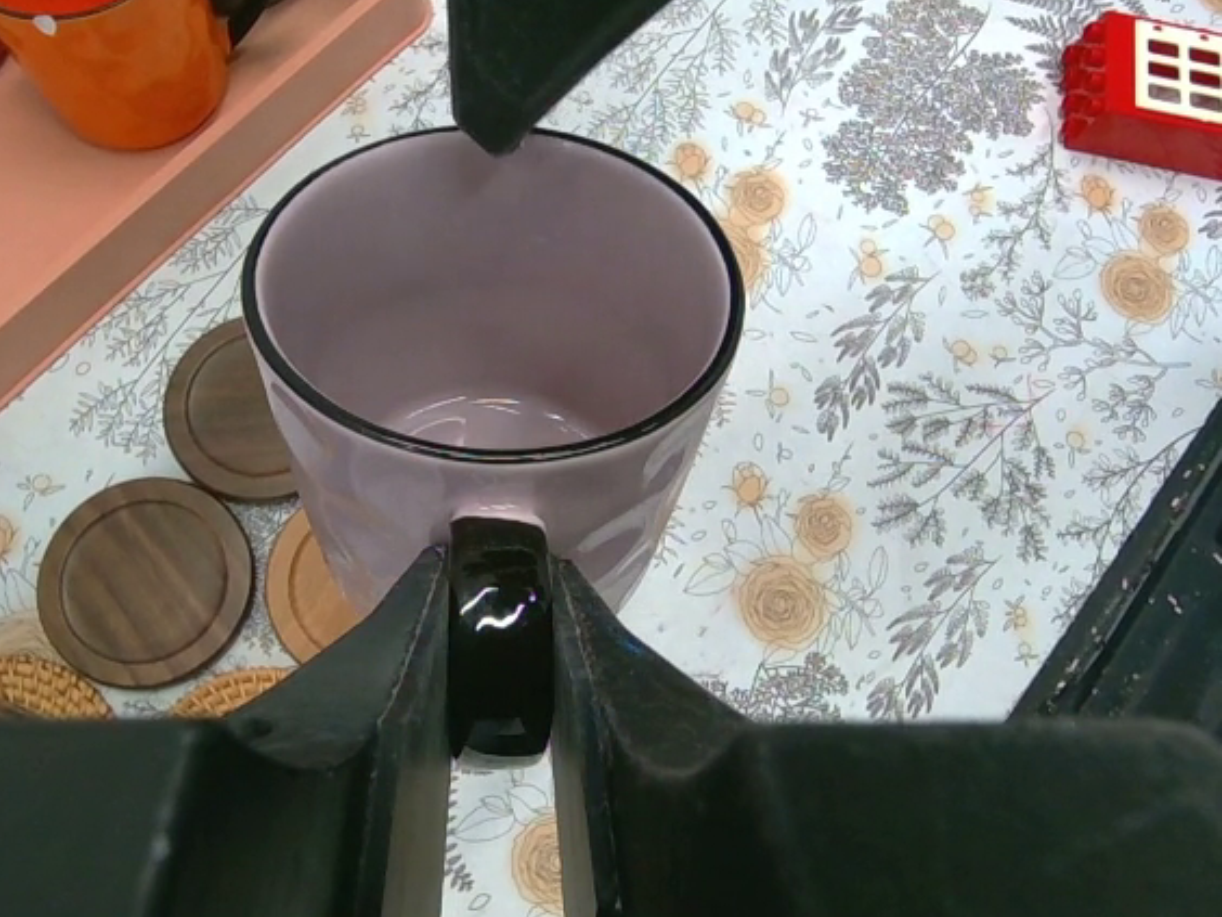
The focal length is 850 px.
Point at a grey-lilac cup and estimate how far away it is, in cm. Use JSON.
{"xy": [486, 354], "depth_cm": 21.0}
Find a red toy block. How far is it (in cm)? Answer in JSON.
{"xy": [1147, 83], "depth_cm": 42.9}
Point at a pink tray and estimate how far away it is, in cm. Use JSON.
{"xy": [53, 267], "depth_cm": 36.1}
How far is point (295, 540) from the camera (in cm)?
36.7
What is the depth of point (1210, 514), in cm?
40.5
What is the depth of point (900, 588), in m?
0.386
